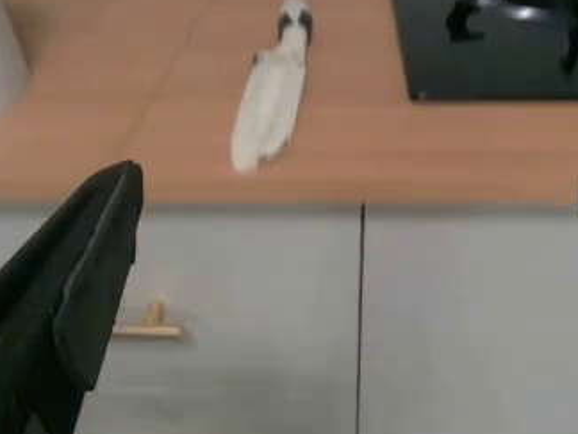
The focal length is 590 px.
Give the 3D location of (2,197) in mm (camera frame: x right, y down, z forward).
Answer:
(-181, -13, 378)

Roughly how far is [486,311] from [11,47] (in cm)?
42.3

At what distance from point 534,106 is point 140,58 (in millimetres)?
307

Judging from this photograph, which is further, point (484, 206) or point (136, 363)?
point (136, 363)

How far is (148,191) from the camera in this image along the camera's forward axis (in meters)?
0.365

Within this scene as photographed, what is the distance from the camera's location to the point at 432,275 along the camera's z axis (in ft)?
1.425

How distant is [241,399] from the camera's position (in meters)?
0.579

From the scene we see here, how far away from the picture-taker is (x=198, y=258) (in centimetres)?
43.3

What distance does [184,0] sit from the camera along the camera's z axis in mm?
566

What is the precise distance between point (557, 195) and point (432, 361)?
227 millimetres

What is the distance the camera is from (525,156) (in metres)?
0.360

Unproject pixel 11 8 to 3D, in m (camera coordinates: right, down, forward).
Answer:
(-0.267, -0.202, 0.568)

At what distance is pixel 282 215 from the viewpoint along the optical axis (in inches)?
15.35

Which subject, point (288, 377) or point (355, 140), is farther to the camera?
point (288, 377)

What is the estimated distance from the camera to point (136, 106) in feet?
1.362

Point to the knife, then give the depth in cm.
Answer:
(273, 86), 40.3 cm

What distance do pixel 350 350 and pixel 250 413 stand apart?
0.149 m
